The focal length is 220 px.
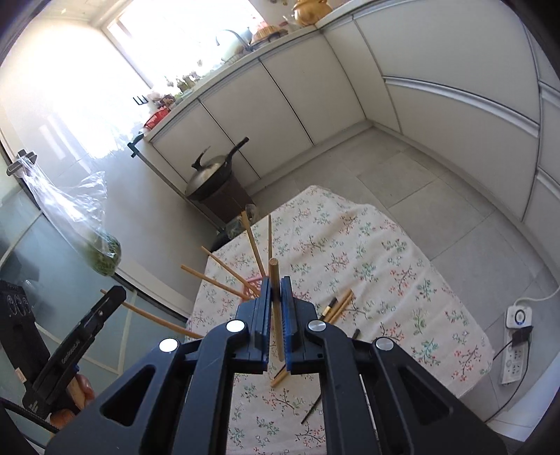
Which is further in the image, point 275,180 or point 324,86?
point 275,180

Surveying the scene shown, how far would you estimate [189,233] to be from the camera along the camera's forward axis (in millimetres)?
1093

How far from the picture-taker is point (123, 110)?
0.921 metres

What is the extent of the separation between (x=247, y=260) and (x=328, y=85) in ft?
3.585

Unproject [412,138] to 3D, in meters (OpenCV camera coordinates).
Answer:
(0.656, -0.447, 0.822)

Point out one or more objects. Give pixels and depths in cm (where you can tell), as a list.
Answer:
- floral tablecloth [368, 266]: 40.2 cm
- power strip [513, 364]
- pink holder [253, 282]: 43.1 cm

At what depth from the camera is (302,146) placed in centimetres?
127.7

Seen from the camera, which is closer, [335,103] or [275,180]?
[335,103]

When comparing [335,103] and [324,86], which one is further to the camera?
[335,103]

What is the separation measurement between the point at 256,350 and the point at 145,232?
0.907 m

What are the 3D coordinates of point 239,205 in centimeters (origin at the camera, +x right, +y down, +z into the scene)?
(-20.5, -14.0, 117.6)

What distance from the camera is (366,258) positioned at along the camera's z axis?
41.1 cm

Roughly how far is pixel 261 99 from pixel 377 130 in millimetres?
760

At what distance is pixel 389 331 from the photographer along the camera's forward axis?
29.8 centimetres

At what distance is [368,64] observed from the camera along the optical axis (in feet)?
2.332

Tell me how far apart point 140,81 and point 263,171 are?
4.609 feet

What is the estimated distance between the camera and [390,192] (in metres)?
0.830

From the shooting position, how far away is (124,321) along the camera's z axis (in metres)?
0.424
